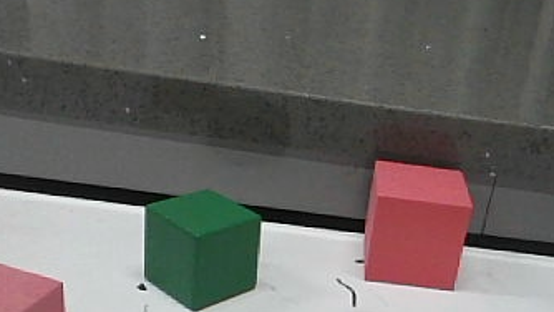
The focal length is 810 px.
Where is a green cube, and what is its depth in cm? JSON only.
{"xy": [203, 239], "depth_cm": 44.6}
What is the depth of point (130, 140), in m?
0.561
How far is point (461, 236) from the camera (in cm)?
50.7
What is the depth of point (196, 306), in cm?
46.4
